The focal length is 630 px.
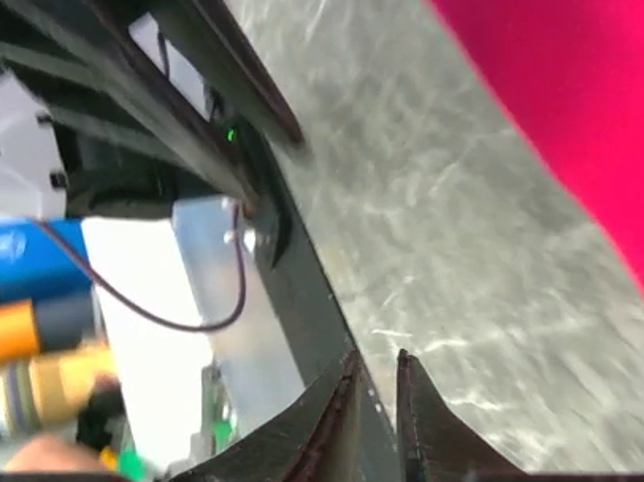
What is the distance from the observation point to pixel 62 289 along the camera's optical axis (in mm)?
2803

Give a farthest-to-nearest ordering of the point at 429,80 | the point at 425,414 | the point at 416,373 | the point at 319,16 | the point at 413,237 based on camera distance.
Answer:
the point at 319,16 > the point at 413,237 > the point at 429,80 > the point at 416,373 > the point at 425,414

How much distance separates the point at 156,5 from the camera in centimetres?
16.7

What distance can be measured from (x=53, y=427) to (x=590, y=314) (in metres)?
2.793

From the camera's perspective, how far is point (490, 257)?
24.4 cm

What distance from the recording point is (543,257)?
21.3 cm

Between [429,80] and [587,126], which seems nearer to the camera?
[587,126]

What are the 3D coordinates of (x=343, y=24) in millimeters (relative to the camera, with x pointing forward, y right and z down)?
(337, 12, -113)

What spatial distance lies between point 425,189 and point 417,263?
4.0 cm

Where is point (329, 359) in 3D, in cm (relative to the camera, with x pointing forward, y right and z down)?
(44.3, 0.6, 8.4)

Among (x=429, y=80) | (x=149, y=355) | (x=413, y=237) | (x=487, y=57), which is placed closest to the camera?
(x=487, y=57)

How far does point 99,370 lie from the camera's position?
2.627 m

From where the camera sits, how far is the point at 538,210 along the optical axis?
21.2cm

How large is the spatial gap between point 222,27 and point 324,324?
31.3 centimetres

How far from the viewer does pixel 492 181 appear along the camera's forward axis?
0.769 feet

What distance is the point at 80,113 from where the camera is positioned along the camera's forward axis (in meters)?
0.193

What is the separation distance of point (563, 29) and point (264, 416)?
616mm

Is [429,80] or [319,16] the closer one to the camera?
[429,80]

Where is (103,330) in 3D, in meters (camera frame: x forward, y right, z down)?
(2.751, -0.918, 0.386)

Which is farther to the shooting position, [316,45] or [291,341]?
[291,341]

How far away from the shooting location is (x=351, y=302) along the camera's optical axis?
1.301 ft

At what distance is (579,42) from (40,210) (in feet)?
1.311

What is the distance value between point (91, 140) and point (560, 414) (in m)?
0.382
